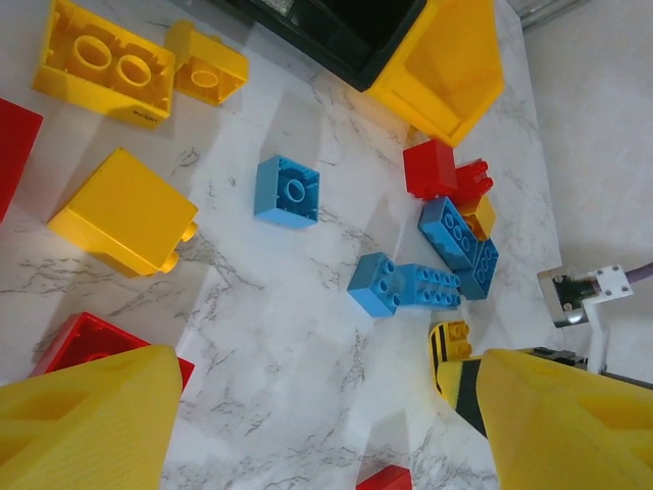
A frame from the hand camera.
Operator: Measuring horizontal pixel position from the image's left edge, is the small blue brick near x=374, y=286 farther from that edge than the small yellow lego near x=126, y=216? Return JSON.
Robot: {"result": "yes"}
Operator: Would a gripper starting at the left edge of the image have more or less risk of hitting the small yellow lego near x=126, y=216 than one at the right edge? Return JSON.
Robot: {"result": "more"}
